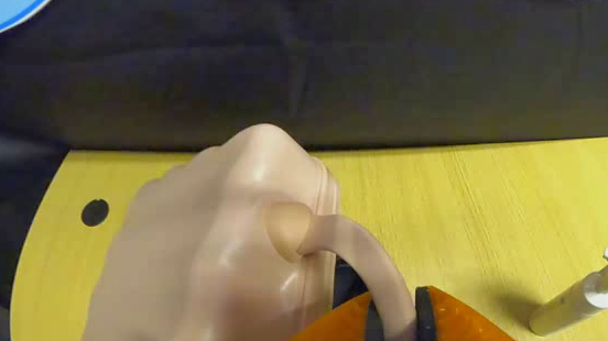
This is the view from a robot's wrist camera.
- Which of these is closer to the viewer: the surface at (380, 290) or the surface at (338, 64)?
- the surface at (380, 290)
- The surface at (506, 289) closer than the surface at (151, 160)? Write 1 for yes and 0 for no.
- 1
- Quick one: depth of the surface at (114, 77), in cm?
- 32.9cm
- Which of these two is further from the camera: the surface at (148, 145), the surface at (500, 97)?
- the surface at (148, 145)
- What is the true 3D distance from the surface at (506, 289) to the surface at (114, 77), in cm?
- 52.1cm
